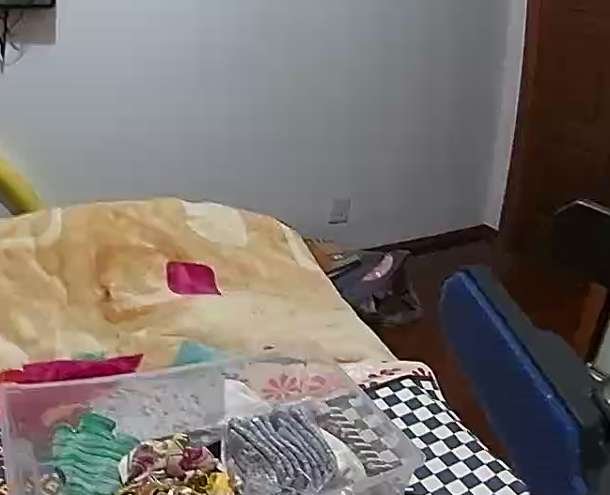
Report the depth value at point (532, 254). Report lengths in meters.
~2.47 meters

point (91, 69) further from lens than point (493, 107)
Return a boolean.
False

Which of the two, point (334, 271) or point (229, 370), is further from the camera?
Point (334, 271)

